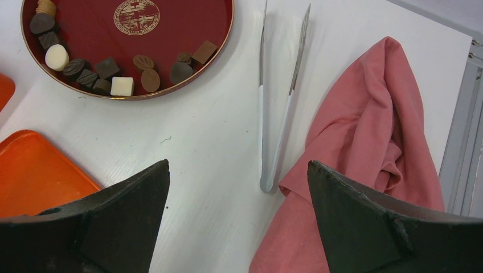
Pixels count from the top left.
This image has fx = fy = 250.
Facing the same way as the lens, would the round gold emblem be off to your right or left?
left

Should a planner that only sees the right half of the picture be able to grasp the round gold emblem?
no

